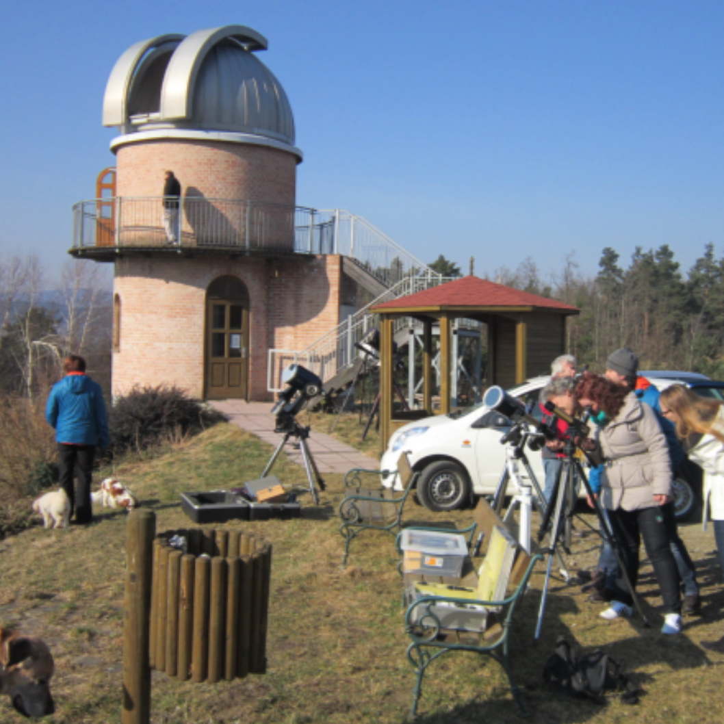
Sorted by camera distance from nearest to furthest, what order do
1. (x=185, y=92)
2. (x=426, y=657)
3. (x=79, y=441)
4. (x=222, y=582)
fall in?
(x=222, y=582) → (x=426, y=657) → (x=79, y=441) → (x=185, y=92)

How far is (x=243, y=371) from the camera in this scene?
20.6 m

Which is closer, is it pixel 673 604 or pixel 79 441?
pixel 673 604

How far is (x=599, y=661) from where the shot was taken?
4320mm

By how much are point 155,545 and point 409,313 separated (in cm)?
897

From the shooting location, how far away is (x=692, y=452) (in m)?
5.08

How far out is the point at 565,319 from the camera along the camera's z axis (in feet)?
39.7

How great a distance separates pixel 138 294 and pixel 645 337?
24.8 meters

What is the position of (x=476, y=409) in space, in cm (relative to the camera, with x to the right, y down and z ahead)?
(138, 57, 924)

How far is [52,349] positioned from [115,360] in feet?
90.3

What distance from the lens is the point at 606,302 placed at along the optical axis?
4344 cm

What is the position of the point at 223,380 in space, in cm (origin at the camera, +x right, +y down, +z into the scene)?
(-370, 48, 2048)

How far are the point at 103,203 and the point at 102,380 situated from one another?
3106cm

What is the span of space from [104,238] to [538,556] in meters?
18.8

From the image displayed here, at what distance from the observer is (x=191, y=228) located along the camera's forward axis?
65.2 feet

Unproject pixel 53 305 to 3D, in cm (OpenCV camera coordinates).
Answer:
(-2305, -422, 5731)

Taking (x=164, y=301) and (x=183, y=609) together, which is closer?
(x=183, y=609)

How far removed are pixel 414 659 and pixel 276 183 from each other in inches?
707

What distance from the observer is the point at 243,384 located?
2067 centimetres

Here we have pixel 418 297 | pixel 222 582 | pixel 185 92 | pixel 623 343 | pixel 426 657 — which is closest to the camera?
pixel 222 582

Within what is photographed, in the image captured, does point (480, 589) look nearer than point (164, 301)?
Yes

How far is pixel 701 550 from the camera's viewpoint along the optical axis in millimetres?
7441

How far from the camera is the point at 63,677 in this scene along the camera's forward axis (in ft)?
15.0
